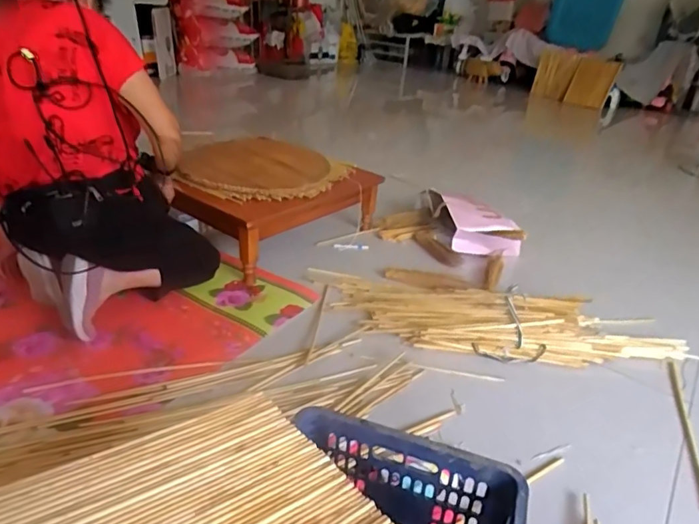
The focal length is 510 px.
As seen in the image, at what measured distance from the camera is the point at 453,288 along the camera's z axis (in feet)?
5.365

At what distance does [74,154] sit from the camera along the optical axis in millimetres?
1135

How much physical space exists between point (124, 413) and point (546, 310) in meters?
1.150

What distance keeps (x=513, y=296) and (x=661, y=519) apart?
0.681 m

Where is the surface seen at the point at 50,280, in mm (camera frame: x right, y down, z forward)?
(-767, 47, 1304)

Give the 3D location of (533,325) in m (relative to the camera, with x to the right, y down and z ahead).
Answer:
(0.523, 0.181, 1.443)

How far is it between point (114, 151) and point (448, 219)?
1.414m

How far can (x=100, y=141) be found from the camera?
1159 mm

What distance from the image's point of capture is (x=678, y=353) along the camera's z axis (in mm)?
1481

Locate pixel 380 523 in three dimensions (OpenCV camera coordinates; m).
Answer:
(0.037, 0.310, 0.600)

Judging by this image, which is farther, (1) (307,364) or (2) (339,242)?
(2) (339,242)

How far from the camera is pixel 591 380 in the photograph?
1344mm

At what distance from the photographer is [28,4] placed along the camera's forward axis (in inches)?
44.65

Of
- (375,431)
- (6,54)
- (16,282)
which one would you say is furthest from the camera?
(16,282)

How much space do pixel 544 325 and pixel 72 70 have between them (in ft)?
4.400

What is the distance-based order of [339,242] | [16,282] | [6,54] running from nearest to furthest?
1. [6,54]
2. [16,282]
3. [339,242]

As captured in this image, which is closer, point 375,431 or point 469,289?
point 375,431

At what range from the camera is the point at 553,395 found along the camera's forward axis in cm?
128.6

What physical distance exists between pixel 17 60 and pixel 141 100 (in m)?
0.256

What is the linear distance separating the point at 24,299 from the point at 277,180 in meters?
0.933

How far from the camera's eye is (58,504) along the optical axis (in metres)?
0.548

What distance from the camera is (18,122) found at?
1094mm

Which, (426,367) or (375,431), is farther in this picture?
(426,367)
